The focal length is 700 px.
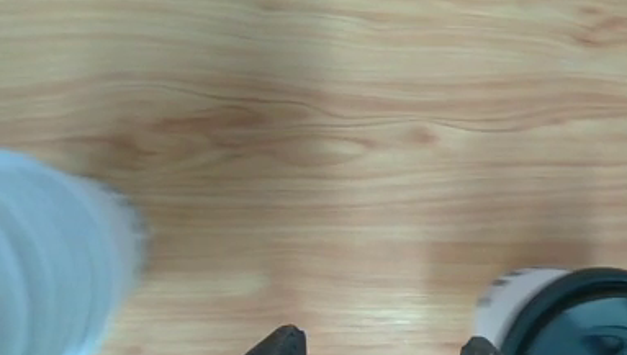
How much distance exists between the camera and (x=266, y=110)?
36.1 cm

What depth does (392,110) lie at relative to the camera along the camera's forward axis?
361 mm

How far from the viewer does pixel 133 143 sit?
0.36 m

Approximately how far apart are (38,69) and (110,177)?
2.36 inches

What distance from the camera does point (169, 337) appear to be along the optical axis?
14.34 inches

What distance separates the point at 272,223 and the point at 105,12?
0.418 ft

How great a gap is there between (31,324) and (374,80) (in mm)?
218

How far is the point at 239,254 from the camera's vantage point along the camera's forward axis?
0.36 meters

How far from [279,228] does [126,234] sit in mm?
78

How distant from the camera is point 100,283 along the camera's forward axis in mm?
249

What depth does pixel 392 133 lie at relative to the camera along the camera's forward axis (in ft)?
1.18

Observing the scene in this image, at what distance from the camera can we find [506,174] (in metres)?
0.36

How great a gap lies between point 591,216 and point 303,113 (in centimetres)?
16.1

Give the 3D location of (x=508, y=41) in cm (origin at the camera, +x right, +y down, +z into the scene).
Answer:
(10.0, -6.9, 35.9)

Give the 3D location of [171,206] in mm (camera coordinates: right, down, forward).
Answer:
(-69, 16, 363)

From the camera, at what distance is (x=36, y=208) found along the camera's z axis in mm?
213

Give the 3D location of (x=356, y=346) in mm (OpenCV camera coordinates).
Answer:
(23, 89, 363)

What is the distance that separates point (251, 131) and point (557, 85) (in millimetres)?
159
